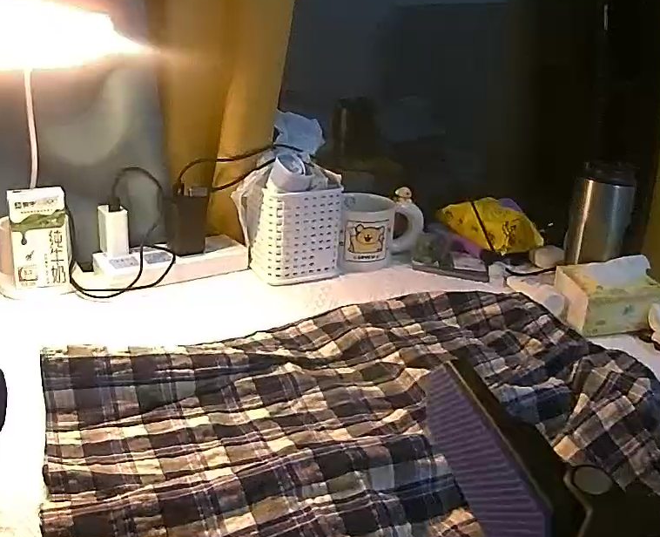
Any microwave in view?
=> No
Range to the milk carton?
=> Roughly 50.0 centimetres
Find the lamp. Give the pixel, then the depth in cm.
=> (21, 41), 37.8 centimetres
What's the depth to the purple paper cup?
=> Can't see any purple paper cup
